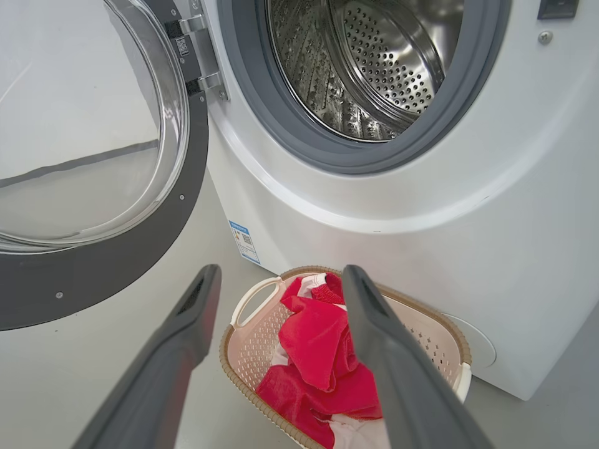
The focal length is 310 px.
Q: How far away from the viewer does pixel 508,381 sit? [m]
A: 0.435 meters
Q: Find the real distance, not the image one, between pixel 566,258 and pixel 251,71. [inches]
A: 17.8 inches
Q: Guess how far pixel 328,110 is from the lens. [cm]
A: 71.6 centimeters
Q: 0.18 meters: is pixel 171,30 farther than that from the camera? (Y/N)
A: Y
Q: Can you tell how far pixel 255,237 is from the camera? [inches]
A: 26.8 inches
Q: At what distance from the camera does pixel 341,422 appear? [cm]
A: 40.9 centimeters
